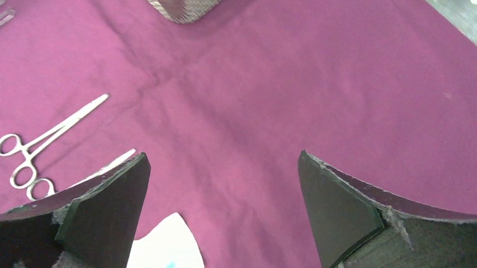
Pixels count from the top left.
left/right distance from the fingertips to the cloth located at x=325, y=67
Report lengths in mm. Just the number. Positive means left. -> -112
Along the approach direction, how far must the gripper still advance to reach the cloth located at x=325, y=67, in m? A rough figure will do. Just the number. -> 0.16
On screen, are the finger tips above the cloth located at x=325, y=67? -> no
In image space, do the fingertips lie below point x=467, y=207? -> no
